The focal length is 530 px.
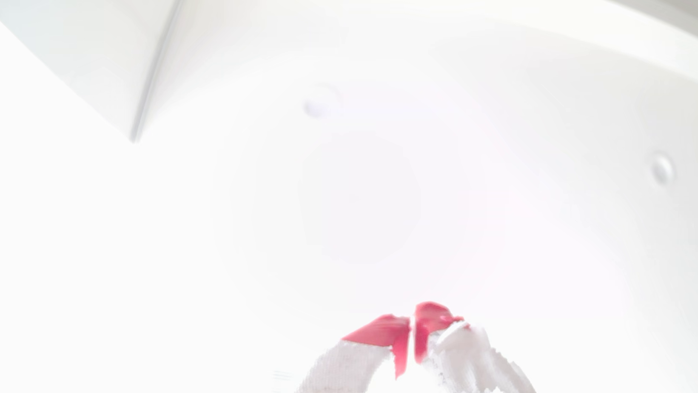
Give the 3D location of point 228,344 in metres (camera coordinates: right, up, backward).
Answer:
(-0.089, -0.108, -0.365)

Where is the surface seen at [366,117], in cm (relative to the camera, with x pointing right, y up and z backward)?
(1.2, 5.8, -38.7)

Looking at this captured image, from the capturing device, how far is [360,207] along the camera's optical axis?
37.6 centimetres

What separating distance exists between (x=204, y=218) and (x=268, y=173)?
0.191 feet

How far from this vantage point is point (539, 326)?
35.8 cm

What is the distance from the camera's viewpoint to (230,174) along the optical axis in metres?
0.381

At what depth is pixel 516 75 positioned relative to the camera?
393 mm

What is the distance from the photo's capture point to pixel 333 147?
38.3 cm

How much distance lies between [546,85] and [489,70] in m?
0.050

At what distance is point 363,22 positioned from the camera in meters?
0.402

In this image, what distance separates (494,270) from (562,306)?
0.063m

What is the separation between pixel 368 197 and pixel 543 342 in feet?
0.557

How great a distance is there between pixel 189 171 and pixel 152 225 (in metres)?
0.051

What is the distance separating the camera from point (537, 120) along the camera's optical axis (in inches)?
15.22

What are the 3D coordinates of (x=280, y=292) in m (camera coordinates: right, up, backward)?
(-0.049, -0.069, -0.369)

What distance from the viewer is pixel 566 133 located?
0.385m

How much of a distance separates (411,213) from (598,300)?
0.163 meters

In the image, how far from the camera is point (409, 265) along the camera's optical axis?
369 mm
